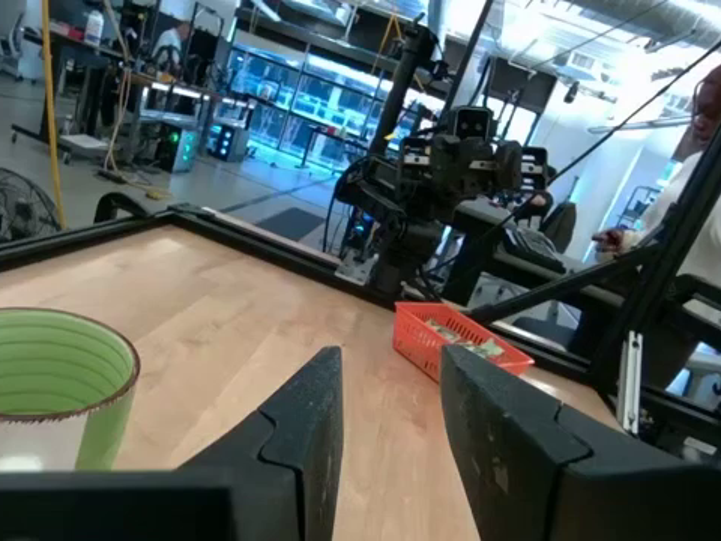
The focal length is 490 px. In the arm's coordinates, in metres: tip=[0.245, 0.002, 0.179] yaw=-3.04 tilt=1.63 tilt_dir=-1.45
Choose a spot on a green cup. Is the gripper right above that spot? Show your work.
Green cup: at (20, 374)
Going straight down, the gripper lands: below the image
Offset right in the image ≈ -0.139 m
Offset up in the image ≈ 0.117 m
Image right, in the arm's axes = (cos(yaw), sin(yaw)) = (cos(-3.04), sin(-3.04)) = (-0.995, -0.101)
Image up, in the arm's axes = (-sin(yaw), cos(yaw)) = (0.101, -0.995)
Move = offset right · image right + offset up · image up = -0.139 · (-0.995, -0.101) + 0.117 · (0.101, -0.995) = (0.150, -0.102) m
New position = tip + move = (0.245, 0.002) + (0.150, -0.102) = (0.395, -0.100) m
Distance to move = √(0.150² + (-0.102)²) = 0.181 m
Lined up (within 0.02 m)? 0.181 ≥ 0.02, so no
